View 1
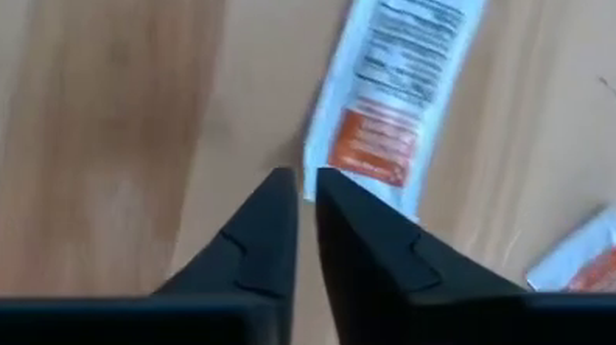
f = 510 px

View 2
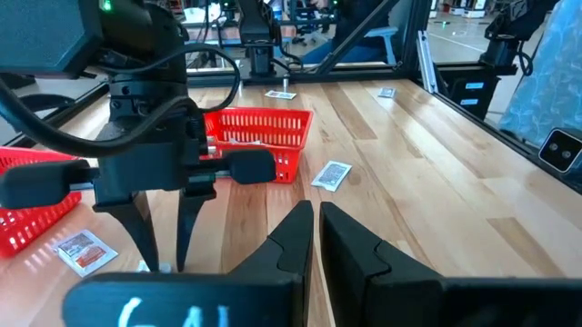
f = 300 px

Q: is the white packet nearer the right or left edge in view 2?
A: left
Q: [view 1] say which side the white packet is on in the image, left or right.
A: right
